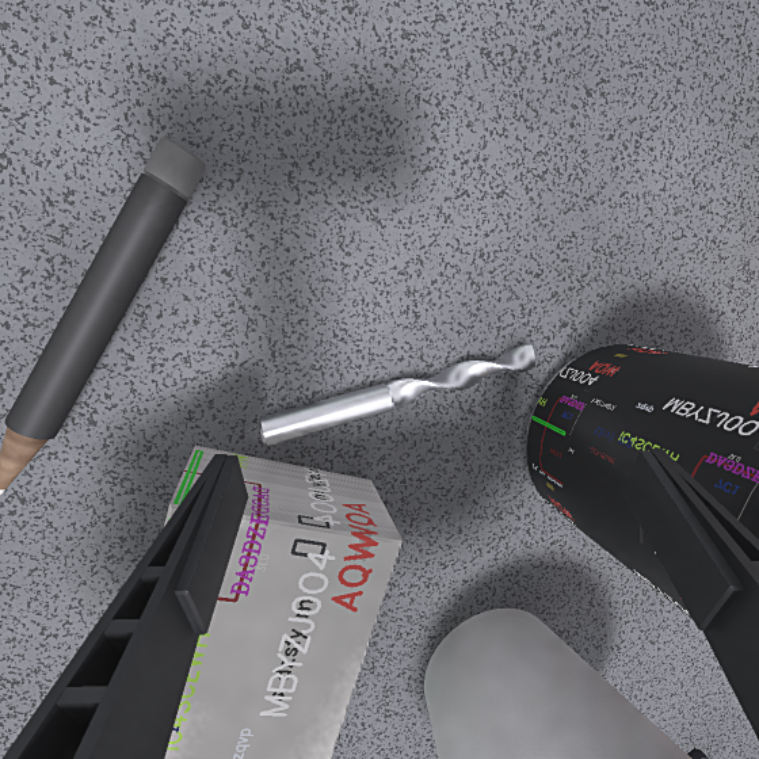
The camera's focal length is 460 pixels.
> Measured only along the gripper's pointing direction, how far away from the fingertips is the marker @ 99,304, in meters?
0.042
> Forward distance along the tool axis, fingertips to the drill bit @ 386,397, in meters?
0.050
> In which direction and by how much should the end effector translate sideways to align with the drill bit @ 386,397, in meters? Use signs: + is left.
0.010
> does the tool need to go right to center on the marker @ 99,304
No
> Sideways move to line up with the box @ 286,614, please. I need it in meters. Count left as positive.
0.038
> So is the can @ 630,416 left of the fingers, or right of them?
right
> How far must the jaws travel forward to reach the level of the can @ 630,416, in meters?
0.031
